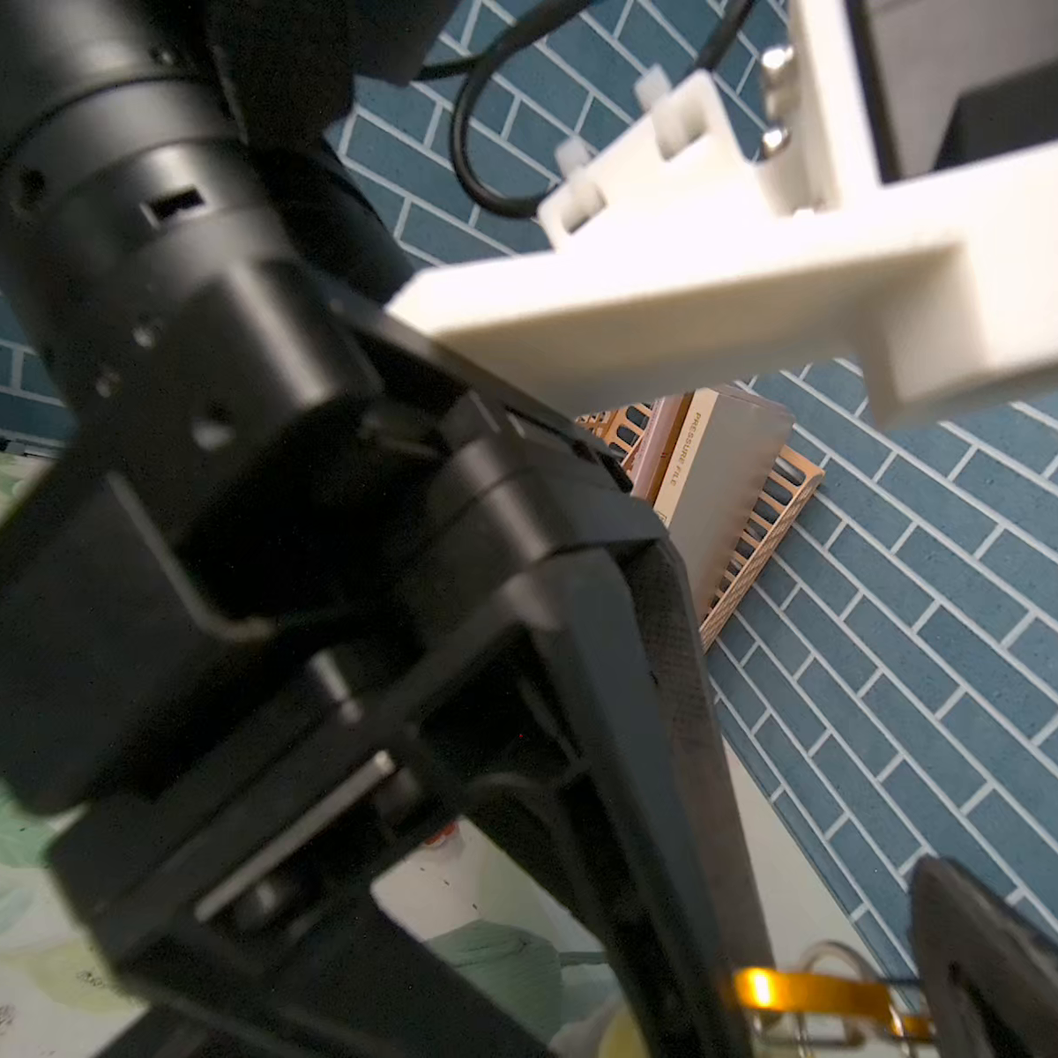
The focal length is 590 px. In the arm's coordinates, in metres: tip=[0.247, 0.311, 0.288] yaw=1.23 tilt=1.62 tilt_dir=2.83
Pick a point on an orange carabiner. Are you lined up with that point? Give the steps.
Orange carabiner: pixel (810, 994)
Going straight down, the gripper lands at: (614, 887)
Offset right in the image: about 0.033 m
Offset up in the image: about -0.009 m
Image right, in the arm's axes = (cos(yaw), sin(yaw)) = (cos(1.23), sin(1.23)) = (0.334, 0.942)
Image up, in the arm's axes = (-sin(yaw), cos(yaw)) = (-0.942, 0.334)
Move = offset right * image right + offset up * image up = 0.033 * (0.334, 0.942) + (-0.009) * (-0.942, 0.334) = (0.019, 0.028) m
Target = tip + move = (0.247, 0.311) + (0.019, 0.028) = (0.266, 0.339) m
Distance to move = sqrt(0.019^2 + 0.028^2) = 0.034 m
Lined up (within 0.02 m)? 0.034 >= 0.02, so no
